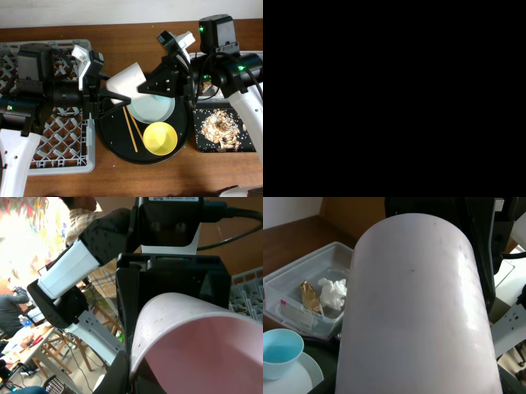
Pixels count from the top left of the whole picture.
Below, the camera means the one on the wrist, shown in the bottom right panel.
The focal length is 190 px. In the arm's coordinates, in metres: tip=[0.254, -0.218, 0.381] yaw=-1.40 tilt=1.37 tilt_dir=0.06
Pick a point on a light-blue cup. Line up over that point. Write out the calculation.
Light-blue cup: pixel (277, 353)
Going straight down, the gripper lands at: (418, 368)
Gap right in the picture ≈ -0.143 m
Gap up in the picture ≈ 0.174 m
Picture right, in the arm's axes = (cos(yaw), sin(yaw)) = (cos(-1.40), sin(-1.40)) = (0.170, -0.985)
Picture up, in the arm's axes = (-sin(yaw), cos(yaw)) = (0.985, 0.170)
Move = gap right × picture right + gap up × picture up = -0.143 × (0.170, -0.985) + 0.174 × (0.985, 0.170) = (0.147, 0.170) m
New position = tip + move = (0.254, -0.218) + (0.147, 0.170) = (0.401, -0.048) m
Length of the move = √(0.147² + 0.170²) = 0.225 m
Lined up before moving (within 0.02 m)? 0.225 ≥ 0.02, so no
